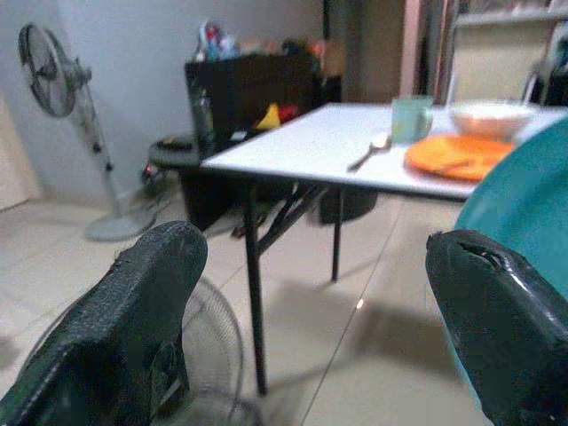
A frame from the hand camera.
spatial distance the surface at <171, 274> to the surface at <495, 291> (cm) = 6.8
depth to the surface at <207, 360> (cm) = 75.4
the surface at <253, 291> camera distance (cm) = 83.8
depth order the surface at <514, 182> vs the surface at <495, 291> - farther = surface at <514, 182>
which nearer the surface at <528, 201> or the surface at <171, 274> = surface at <171, 274>
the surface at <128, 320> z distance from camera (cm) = 6.3
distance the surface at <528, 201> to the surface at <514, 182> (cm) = 1.3
